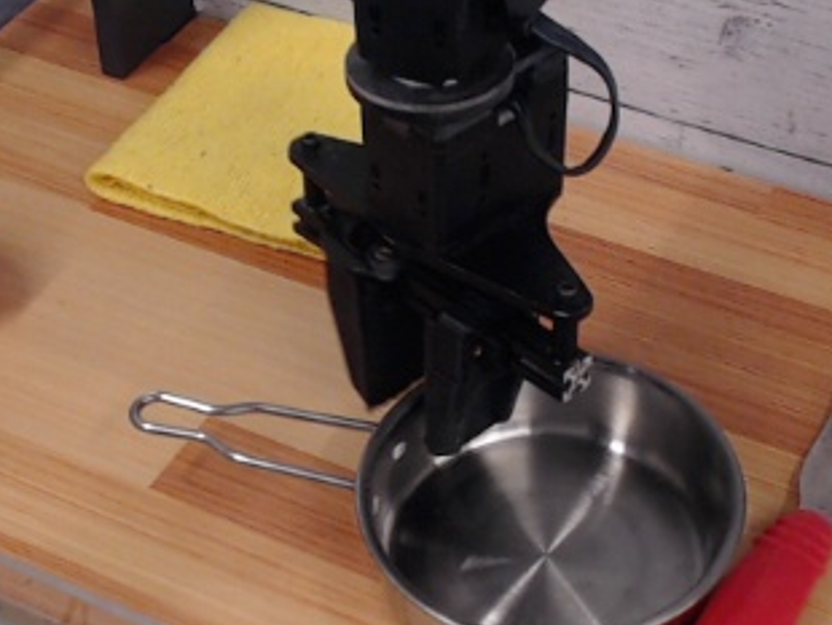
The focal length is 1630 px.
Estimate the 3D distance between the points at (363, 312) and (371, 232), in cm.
2.2
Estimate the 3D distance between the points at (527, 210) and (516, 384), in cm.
5.1
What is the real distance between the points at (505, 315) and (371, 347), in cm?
5.3
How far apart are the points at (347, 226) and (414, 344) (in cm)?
4.4
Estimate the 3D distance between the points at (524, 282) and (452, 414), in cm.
5.0
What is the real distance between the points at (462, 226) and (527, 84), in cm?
3.8
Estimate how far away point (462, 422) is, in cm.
42.1
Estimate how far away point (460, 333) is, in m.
0.400
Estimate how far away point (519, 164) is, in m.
0.404
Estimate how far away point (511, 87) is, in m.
0.387
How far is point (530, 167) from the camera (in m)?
0.407
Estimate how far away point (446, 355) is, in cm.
40.9
